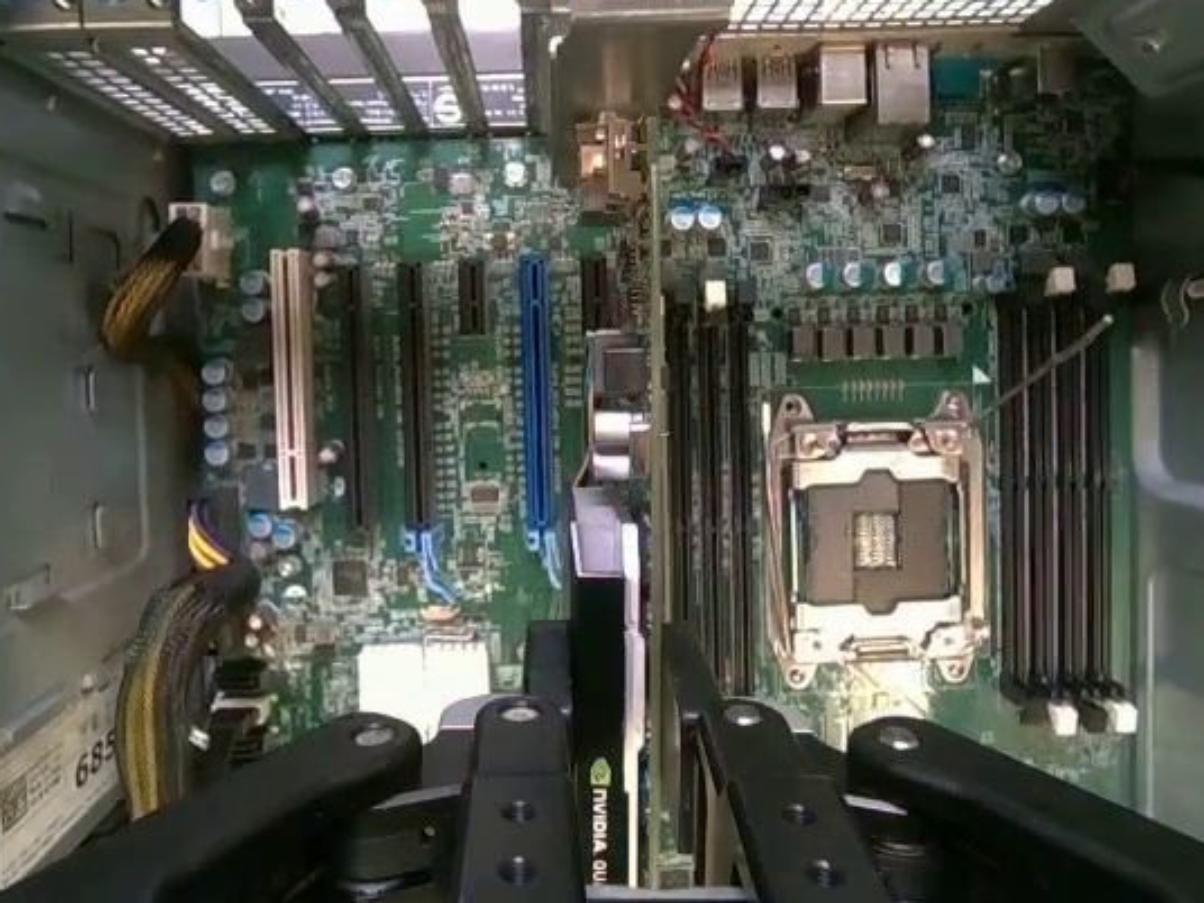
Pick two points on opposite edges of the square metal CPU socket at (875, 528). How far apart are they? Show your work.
Actual size ~ 8.2 cm
Opposite edges: (874, 424), (878, 660)
Size in pixels = sqrt((878 - 874)**2 + (660 - 424)**2) = 236 px
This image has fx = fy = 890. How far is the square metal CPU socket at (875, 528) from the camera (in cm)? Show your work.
Depth = focal length * actual size / size in pixels = 890 * 8.2 / 236 = 30.9 cm
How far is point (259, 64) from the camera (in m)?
0.223
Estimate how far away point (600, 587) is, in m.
0.150
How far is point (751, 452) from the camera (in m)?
0.303
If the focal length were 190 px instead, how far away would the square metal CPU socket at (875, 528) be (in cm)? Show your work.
Depth = focal length * actual size / size in pixels = 190 * 8.2 / 236 = 6.6 cm
